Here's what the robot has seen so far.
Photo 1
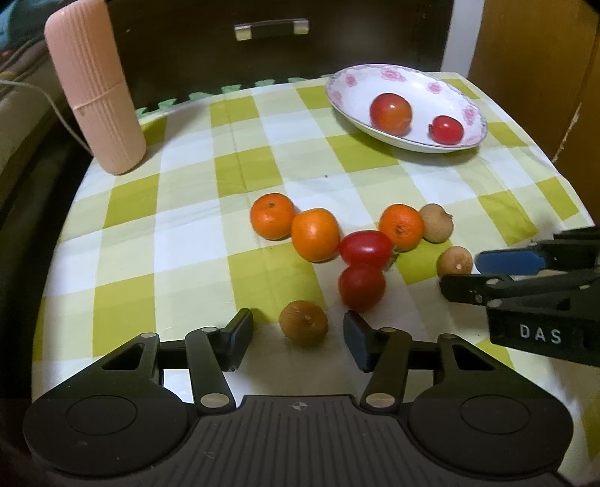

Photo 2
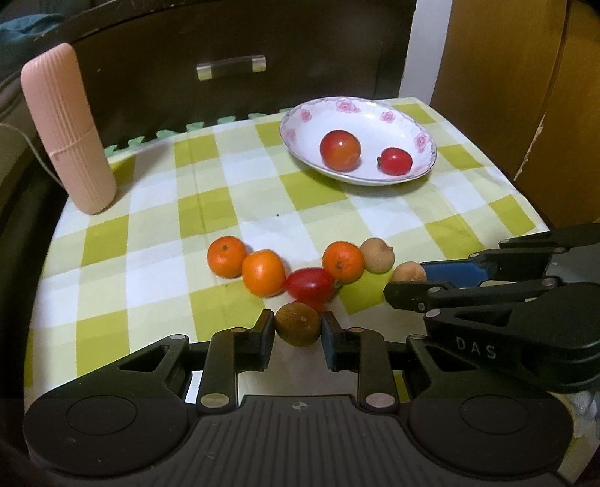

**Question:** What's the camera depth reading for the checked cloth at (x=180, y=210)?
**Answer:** 26.3 centimeters

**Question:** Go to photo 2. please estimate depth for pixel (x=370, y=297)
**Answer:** 21.8 centimeters

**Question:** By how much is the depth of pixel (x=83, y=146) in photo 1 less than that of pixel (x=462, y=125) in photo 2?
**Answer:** 49.6 centimeters

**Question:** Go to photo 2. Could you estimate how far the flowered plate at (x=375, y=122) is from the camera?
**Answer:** 34.7 centimeters

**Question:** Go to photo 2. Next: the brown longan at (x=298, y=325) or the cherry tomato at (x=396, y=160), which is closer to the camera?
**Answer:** the brown longan

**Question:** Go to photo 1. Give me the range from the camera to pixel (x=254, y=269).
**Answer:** 18.9 centimeters

